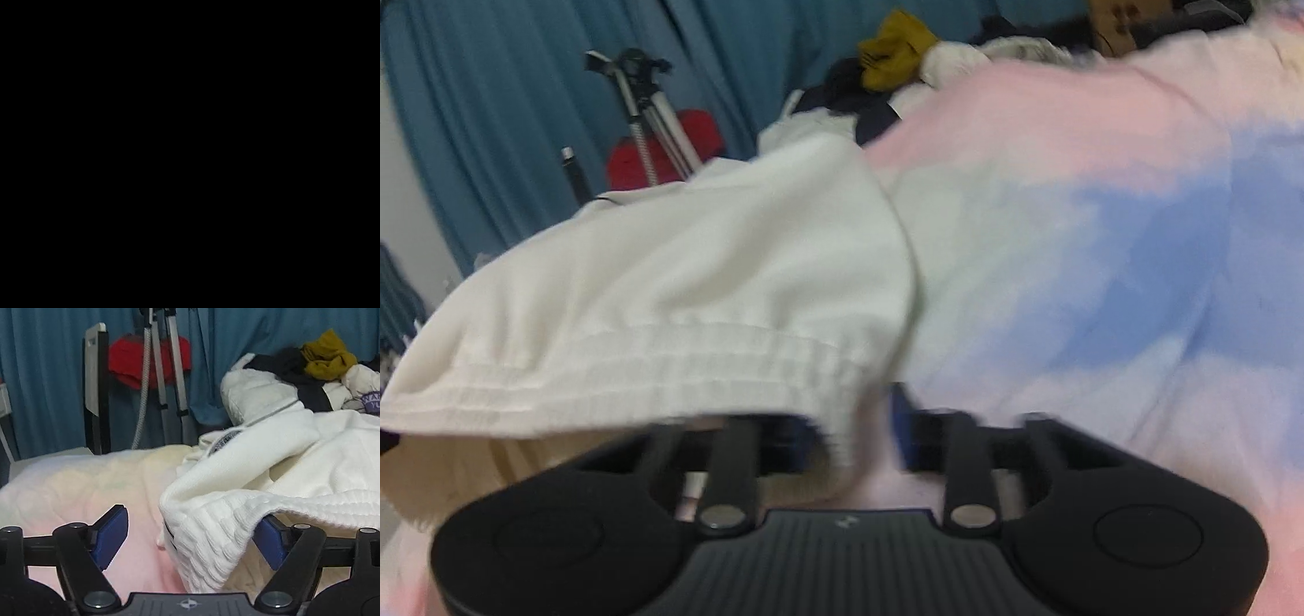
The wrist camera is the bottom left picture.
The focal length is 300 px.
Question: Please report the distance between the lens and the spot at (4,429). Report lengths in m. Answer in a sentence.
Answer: In camera coordinates, the spot at (4,429) has a depth of 1.515 metres.

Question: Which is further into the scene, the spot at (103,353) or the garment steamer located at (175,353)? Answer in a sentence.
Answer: Of the spot at (103,353) and the garment steamer located at (175,353), the more distant from the viewpoint is the garment steamer located at (175,353).

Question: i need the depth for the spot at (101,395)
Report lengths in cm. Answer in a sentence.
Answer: Seen from the camera, the spot at (101,395) lies at a depth of 109.6 centimetres.

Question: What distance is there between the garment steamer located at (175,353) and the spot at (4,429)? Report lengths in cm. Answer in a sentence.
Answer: The direct distance between the garment steamer located at (175,353) and the spot at (4,429) works out to 109.7 centimetres.

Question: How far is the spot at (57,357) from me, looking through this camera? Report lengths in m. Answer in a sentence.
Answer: Relative to the camera, the spot at (57,357) sits at a depth of 1.422 metres.

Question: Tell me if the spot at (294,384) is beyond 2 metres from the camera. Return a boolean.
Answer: False

